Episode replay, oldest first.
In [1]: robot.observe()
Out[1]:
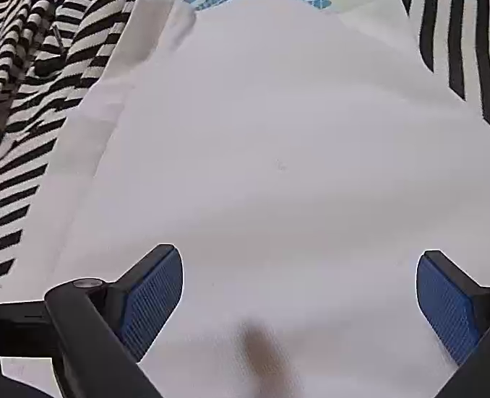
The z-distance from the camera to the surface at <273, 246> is 22.6 centimeters.
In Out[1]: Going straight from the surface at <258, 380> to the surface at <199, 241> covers 6.7 centimeters.
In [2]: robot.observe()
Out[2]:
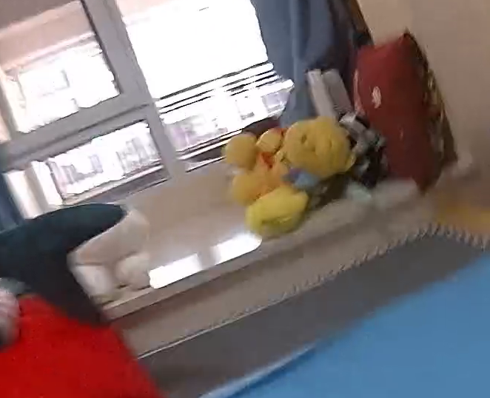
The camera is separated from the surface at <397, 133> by 137.6 centimeters.
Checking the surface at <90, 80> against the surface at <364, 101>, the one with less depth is the surface at <364, 101>.
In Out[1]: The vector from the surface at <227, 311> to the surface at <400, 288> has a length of 6.9 centimeters.
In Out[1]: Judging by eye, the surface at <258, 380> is 19.6 centimeters from the camera.
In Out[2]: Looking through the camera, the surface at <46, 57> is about 201.0 centimeters away.
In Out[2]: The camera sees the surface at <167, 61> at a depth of 209.2 centimeters.
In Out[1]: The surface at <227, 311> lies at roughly 21.6 centimeters from the camera.
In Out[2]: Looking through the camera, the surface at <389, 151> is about 141.5 centimeters away.
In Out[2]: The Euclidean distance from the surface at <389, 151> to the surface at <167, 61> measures 103.7 centimeters.
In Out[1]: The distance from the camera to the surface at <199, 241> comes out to 23.4 centimeters.
